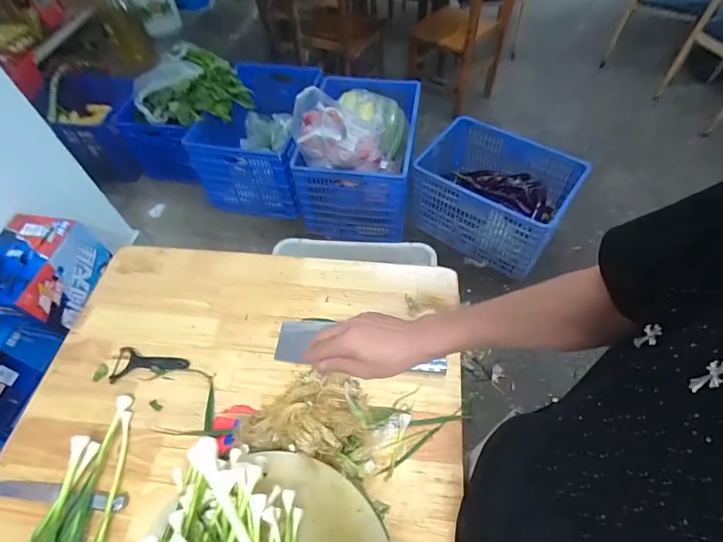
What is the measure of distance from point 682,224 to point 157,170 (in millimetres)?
2217

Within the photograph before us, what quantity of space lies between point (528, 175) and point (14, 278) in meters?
1.862

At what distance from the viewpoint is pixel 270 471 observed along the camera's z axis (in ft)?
1.965

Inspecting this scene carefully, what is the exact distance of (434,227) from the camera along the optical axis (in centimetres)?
177.0

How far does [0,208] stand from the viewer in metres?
1.365

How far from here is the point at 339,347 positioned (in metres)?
0.481

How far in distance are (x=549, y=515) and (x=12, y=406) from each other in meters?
1.609

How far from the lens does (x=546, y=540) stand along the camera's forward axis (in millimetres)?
320

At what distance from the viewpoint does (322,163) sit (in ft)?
5.113

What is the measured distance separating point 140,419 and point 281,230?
1271mm

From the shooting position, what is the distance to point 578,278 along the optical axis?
1.388ft

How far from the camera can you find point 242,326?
31.17 inches

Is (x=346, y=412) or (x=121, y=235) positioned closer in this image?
(x=346, y=412)

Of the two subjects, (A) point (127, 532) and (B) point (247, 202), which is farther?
(B) point (247, 202)

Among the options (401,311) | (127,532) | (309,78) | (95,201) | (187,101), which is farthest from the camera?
(309,78)

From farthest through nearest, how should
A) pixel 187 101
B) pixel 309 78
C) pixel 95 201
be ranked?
pixel 309 78 > pixel 187 101 > pixel 95 201

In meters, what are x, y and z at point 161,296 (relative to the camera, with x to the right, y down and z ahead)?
(-0.417, 0.052, 0.828)

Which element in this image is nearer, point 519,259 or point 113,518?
point 113,518

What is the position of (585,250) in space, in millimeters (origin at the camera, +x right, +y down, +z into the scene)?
(1072, -100, 1901)

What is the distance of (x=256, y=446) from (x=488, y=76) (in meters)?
2.396

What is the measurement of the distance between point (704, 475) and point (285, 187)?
5.672ft

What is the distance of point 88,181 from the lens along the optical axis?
58.11 inches

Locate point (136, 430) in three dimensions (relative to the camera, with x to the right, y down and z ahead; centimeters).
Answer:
(-38.4, 27.3, 67.9)
